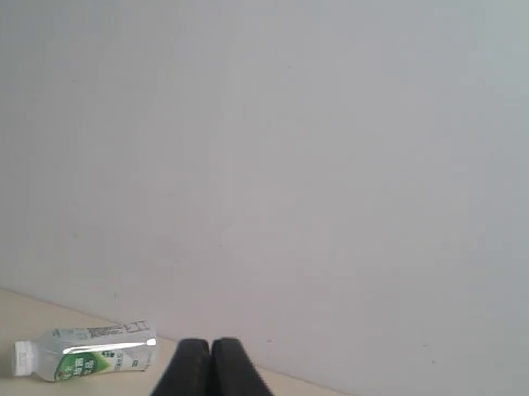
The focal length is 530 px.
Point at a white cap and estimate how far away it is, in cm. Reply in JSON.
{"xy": [25, 350], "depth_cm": 63.3}
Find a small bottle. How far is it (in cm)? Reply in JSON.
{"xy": [65, 353], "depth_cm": 63.7}
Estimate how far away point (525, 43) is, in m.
0.568
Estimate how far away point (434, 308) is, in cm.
66.4
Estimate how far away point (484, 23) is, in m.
0.576
